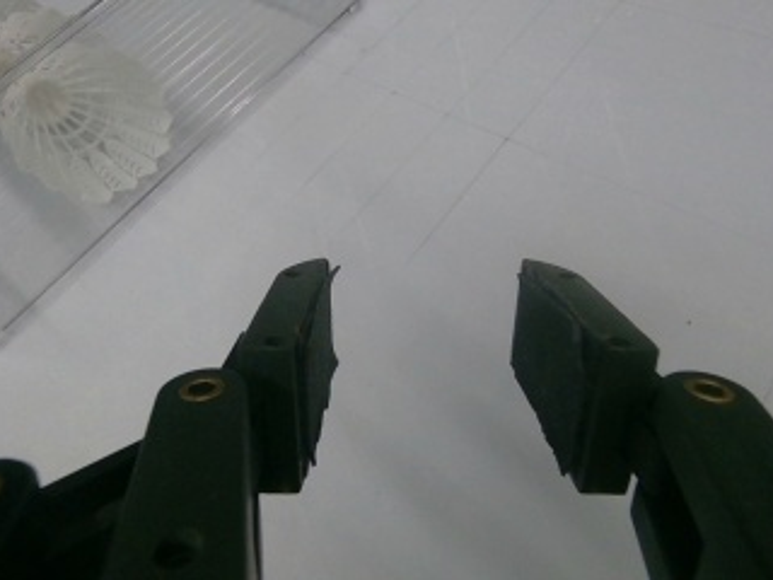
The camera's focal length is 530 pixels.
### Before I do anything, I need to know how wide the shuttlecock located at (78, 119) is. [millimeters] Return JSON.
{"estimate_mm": 76}

